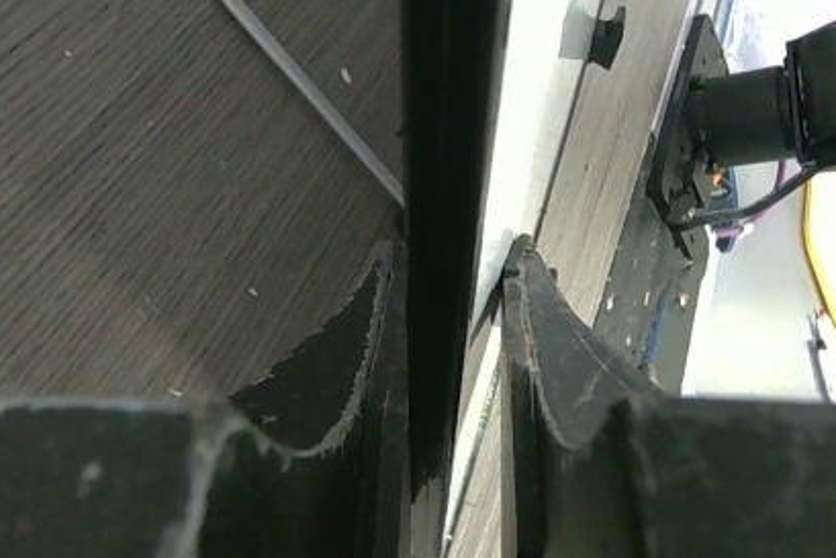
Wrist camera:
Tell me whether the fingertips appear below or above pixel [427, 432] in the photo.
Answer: above
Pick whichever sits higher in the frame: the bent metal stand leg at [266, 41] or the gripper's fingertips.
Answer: the bent metal stand leg at [266, 41]
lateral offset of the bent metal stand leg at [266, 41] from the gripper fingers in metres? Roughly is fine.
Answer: left by 0.06 meters
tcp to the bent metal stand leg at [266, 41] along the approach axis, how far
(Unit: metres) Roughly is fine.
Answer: about 0.10 meters
